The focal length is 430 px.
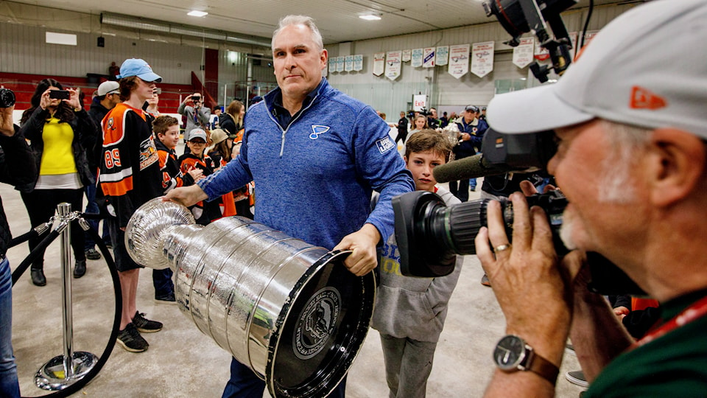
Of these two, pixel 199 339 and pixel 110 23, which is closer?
pixel 199 339

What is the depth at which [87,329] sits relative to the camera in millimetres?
2908

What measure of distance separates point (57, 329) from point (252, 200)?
173cm

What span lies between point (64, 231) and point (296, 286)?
1.70 metres

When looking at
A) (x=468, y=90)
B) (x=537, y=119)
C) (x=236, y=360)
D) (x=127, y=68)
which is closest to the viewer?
(x=537, y=119)

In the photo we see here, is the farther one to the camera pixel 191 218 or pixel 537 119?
pixel 191 218

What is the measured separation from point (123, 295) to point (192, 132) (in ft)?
5.14

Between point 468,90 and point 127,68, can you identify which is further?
point 468,90

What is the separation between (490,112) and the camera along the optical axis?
2.27 ft

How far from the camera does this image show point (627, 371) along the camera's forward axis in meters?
0.48

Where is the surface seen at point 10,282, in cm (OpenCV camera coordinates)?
(-138, 34, 172)

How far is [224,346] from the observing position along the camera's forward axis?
1.24 m

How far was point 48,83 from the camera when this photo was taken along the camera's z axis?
10.1 ft

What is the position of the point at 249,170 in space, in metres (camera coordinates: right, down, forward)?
(-0.45, -0.12, 1.83)

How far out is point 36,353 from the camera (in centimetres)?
261

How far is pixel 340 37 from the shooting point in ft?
57.4

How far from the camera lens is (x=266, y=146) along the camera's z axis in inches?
61.9

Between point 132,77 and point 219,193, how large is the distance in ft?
4.19

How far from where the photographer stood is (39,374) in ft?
7.69

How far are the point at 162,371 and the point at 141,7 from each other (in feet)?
46.9

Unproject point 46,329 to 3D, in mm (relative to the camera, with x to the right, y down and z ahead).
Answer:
(-2084, 888, 2895)

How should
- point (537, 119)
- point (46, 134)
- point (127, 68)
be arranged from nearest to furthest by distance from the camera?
point (537, 119) → point (127, 68) → point (46, 134)

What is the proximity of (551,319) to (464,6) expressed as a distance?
12928 mm
